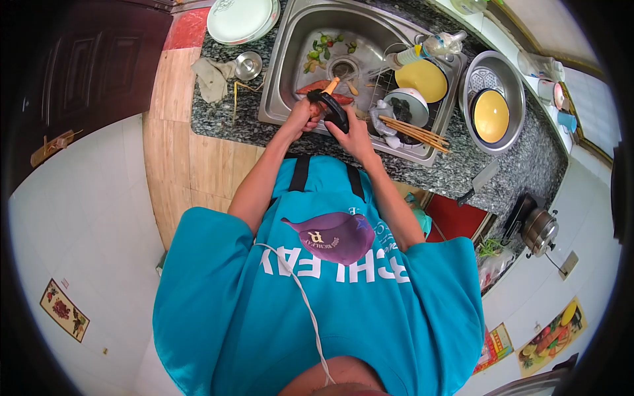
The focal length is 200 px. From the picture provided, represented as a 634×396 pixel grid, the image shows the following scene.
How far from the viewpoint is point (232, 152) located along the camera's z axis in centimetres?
133.1

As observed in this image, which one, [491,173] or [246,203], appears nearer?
[246,203]

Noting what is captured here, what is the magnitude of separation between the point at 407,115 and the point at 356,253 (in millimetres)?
480

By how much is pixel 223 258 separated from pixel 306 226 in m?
0.133

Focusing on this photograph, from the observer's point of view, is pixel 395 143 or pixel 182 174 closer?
pixel 395 143

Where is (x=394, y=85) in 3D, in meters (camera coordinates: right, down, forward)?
(0.244, -0.348, 0.547)

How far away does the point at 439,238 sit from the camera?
113.5cm

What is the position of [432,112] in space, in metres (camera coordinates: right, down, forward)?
(0.365, -0.259, 0.530)

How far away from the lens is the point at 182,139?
4.096 ft

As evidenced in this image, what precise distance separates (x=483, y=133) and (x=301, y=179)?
55.2cm

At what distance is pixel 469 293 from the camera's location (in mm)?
215

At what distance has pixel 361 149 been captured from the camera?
1.473 ft

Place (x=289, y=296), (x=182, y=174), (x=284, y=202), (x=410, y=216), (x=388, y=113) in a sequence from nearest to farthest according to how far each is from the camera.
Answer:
(x=289, y=296) → (x=284, y=202) → (x=410, y=216) → (x=388, y=113) → (x=182, y=174)

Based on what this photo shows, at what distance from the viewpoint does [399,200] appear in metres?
0.408

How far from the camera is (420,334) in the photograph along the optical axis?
16.7cm

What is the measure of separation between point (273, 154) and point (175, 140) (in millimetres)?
1333

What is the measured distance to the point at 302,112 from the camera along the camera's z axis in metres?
0.435

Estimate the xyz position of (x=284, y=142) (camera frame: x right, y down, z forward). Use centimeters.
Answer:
(-7.4, -11.6, 43.9)

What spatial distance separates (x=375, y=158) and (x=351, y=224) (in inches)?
8.44

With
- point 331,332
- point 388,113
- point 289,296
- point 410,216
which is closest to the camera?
point 331,332

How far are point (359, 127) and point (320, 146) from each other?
6.72 inches

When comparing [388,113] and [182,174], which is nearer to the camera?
[388,113]

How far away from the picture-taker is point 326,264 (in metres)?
0.250
